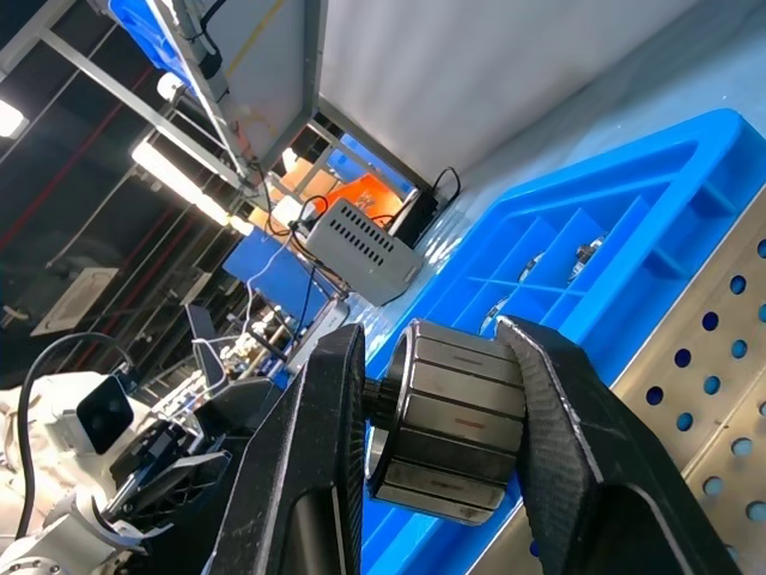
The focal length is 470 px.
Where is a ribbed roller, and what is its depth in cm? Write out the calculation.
Pixel: (443, 460)
Edge pixels: (418, 511), (469, 334)
Size in pixels = √((469 - 418)² + (511 - 334)²) = 184 px
Physical size ≈ 3.5 cm
Depth = focal length × physical size / size in pixels = 470 × 3.5 / 184 = 8.9 cm
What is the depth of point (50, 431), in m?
0.277
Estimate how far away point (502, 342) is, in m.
0.101
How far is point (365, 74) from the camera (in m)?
0.968
